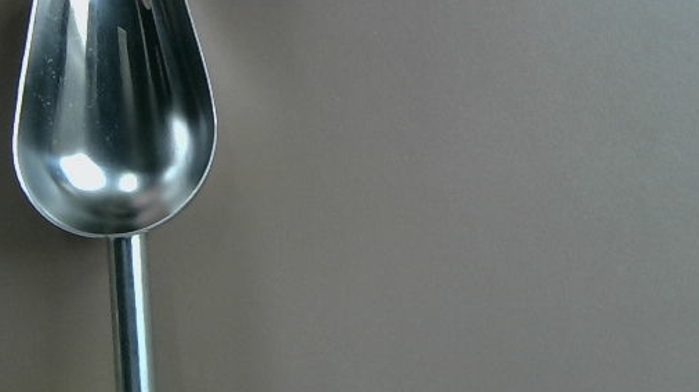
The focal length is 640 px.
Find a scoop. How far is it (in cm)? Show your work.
Position in the image: (113, 94)
Edges: (19, 181), (186, 204)
Size in the image = sqrt((186 - 19)^2 + (204 - 181)^2) = 169 px
Actual size: about 7.8 cm
Depth = focal length * actual size / size in the image = 640 * 7.8 / 169 = 29.5 cm
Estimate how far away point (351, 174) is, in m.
0.33
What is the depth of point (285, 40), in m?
0.33
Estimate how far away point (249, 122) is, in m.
0.33
